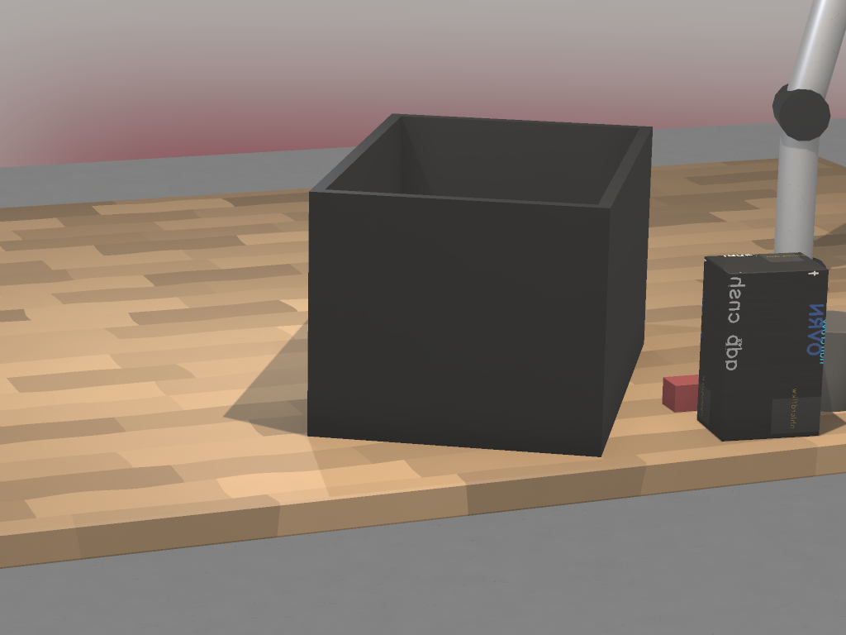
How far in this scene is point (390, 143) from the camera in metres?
2.584

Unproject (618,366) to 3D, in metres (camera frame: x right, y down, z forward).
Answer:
(0.177, 0.044, 2.403)

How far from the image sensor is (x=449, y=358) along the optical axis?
230.0 centimetres

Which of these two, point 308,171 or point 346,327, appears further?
point 308,171

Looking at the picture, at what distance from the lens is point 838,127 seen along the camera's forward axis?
7.571m

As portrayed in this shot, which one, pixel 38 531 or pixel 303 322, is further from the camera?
pixel 303 322

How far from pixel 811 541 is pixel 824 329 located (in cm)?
188.0

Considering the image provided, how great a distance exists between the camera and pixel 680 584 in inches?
156.47

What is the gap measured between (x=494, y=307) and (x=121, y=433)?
0.349 m

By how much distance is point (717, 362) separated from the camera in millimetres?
2348

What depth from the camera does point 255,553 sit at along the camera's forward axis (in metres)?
4.073

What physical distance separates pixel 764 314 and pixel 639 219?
0.238 metres

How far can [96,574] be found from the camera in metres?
3.974

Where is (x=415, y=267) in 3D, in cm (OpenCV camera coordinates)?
(-0.6, -4.3, 228.4)

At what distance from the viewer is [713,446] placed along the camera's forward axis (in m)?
2.335

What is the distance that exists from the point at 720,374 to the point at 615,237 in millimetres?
157

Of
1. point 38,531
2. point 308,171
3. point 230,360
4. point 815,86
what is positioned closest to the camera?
point 38,531

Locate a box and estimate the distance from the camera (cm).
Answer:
(762, 346), 233.3 cm
